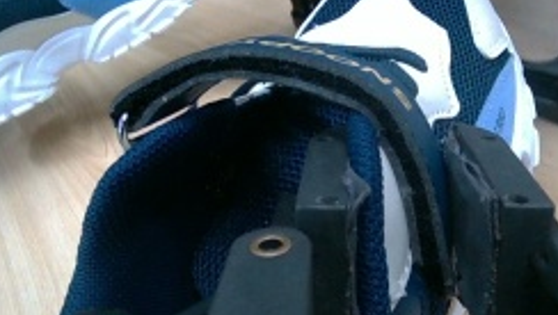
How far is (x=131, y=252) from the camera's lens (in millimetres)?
106

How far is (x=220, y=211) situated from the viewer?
131 millimetres

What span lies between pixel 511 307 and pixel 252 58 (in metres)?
0.064

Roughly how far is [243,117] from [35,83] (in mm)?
289

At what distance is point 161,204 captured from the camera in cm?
11.2

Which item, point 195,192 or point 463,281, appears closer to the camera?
point 463,281

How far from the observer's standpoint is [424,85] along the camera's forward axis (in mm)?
129

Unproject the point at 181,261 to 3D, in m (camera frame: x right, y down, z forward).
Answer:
(-0.021, 0.024, 0.120)

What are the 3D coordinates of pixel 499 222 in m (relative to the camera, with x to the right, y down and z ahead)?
(0.033, 0.010, 0.070)

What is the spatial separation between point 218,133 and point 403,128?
0.151 ft

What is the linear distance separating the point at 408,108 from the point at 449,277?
3.3 cm

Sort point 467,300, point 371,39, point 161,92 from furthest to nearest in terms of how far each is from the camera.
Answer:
point 371,39, point 161,92, point 467,300

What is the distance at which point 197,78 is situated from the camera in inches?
4.17

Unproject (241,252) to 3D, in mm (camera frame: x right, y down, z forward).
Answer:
(-5, 13, 69)

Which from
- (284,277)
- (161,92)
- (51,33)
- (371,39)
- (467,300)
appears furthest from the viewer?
(51,33)

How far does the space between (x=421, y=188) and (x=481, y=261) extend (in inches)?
0.68

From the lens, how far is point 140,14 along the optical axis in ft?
1.153

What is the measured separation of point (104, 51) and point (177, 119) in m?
0.276

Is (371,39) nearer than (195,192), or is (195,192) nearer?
(195,192)

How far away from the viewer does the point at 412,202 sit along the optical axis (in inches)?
3.53

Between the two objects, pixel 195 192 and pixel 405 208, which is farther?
pixel 195 192

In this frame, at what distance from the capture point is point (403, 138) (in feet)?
0.284

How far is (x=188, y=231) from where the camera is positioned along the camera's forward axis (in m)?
0.122
